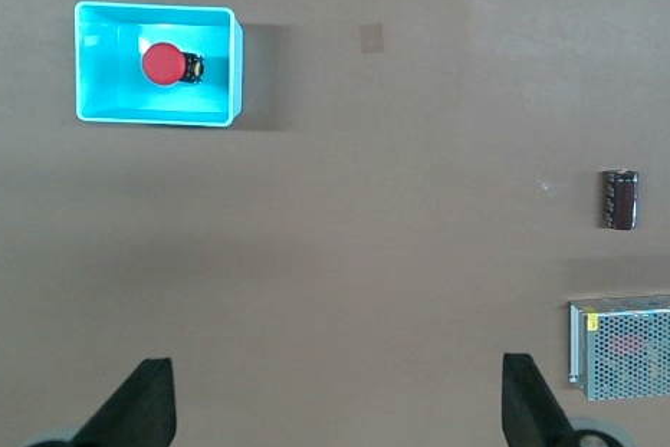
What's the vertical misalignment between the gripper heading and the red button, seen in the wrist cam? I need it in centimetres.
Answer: 11.9 up
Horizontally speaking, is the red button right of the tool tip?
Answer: no
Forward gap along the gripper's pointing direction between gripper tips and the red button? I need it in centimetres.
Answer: 34.6
